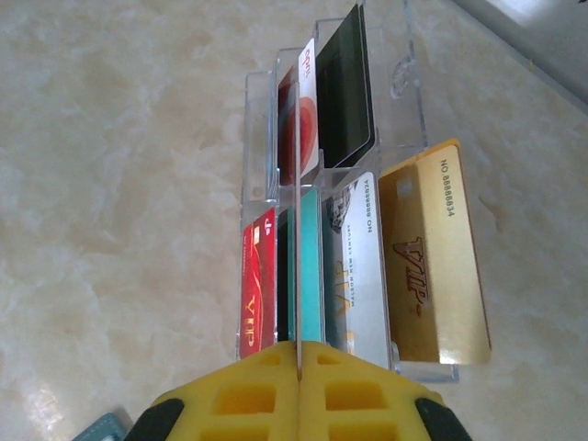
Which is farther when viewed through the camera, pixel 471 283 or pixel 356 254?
pixel 356 254

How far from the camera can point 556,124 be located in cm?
27.4

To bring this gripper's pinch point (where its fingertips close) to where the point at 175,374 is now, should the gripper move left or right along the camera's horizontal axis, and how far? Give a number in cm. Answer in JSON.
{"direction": "left", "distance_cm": 7.7}

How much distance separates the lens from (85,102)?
0.967 feet

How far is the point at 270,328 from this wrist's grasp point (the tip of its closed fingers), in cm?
10.3

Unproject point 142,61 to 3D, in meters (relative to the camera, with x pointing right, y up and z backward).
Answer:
(-0.129, 0.139, -0.305)

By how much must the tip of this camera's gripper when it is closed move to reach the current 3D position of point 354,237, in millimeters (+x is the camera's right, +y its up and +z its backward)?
(27, 29, -75)

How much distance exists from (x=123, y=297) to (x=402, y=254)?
18.9 cm

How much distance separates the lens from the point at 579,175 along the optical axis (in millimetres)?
260

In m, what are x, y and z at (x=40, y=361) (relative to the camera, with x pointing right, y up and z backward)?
(-0.166, -0.090, -0.235)

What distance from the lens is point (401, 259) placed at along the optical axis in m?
0.160

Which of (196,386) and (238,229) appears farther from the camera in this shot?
(238,229)

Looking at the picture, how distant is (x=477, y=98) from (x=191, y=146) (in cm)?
22.7

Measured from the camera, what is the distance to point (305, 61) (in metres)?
0.218

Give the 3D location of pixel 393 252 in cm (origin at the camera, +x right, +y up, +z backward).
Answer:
(4.5, -1.3, -16.4)

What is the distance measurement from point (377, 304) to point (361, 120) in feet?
0.294

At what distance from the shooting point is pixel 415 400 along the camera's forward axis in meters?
0.063

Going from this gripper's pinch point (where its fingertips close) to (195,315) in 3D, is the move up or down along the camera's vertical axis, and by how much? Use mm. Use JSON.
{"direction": "down", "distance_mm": 25}

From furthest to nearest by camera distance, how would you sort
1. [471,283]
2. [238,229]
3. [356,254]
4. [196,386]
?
[238,229], [356,254], [471,283], [196,386]

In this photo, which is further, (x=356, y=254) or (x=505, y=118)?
(x=505, y=118)

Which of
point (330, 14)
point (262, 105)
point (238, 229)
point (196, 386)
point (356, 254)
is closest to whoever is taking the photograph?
point (196, 386)

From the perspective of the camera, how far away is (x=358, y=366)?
7.6 centimetres

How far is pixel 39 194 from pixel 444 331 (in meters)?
0.290

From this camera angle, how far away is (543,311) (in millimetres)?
233

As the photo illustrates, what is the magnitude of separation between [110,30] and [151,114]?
10.0 cm

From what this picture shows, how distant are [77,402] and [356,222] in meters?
0.210

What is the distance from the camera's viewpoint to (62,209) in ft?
0.875
